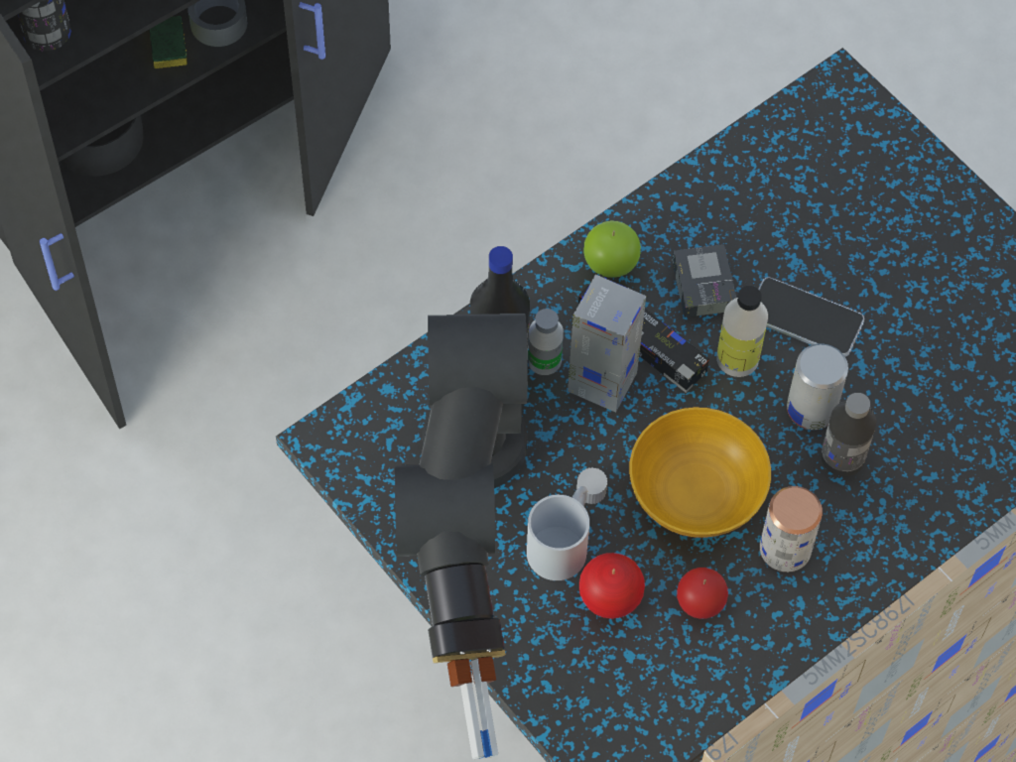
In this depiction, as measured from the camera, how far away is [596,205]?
4480mm

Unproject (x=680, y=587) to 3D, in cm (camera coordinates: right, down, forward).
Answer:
(21.6, 25.9, 315.7)

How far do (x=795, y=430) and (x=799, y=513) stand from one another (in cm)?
21.8

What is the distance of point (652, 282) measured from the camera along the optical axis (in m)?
3.418

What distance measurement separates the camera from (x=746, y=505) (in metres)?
3.237

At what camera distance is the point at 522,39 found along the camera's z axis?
4.651 metres

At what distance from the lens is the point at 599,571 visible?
10.280 ft

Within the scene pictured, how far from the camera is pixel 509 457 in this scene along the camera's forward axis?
324.9 centimetres

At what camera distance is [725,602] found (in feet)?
10.365

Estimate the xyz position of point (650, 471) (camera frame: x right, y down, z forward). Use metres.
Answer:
(0.184, 0.118, 3.264)

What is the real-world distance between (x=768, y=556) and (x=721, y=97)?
1.581 metres

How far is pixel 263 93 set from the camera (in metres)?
4.571

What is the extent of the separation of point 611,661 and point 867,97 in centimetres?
93.8

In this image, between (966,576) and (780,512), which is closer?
(966,576)

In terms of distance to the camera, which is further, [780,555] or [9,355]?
[9,355]

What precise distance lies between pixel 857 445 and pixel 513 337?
0.574 m

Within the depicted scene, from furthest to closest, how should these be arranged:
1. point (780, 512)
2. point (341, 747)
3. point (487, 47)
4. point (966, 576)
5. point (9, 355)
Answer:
point (487, 47) → point (9, 355) → point (341, 747) → point (780, 512) → point (966, 576)
